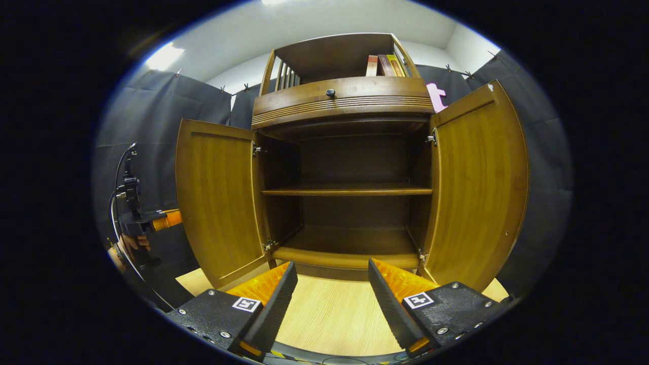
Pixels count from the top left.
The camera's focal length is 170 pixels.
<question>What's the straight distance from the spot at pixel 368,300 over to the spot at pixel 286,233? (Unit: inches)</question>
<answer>20 in</answer>
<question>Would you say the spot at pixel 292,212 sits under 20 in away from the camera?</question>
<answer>no</answer>
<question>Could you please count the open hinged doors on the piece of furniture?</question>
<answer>There are two open hinged doors, one on each side.</answer>
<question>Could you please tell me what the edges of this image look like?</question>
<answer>The edges are dark, with a black border surrounding a rounded, fisheye-style view.</answer>
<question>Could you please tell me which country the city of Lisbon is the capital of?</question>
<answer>Lisbon is the capital of Portugal.</answer>
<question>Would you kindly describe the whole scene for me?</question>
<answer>A brown wooden cabinet stands open in front of the camera, with empty shelf space inside and a few books on its upper level. Two black and orange gripper fingers reach in from the bottom of the view, and another dark device with an orange part is at the left. Dark curtains hang around the area beneath a pale ceiling with lights.</answer>
